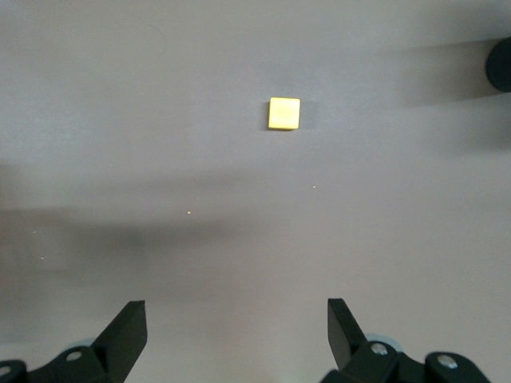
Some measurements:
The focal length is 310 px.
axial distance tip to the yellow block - 37 centimetres.
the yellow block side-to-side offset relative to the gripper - Right by 6 centimetres.
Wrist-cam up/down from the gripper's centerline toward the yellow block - Up.
